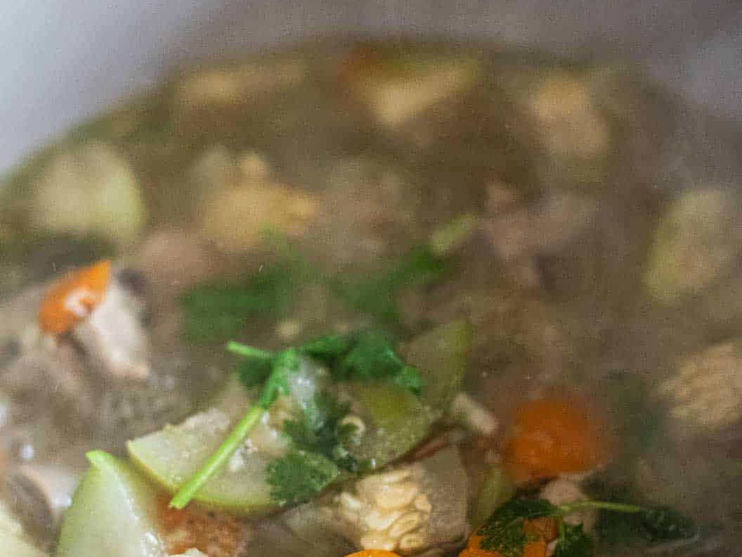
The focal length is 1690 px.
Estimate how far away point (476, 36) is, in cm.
54.7
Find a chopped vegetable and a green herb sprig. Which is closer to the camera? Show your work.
Chopped vegetable: pixel (105, 540), depth ≈ 43.8 cm
Green herb sprig: pixel (298, 273), depth ≈ 51.4 cm
Compare the depths: 43.8 < 51.4
Closer: chopped vegetable
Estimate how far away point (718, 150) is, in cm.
49.7
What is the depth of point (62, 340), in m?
0.489
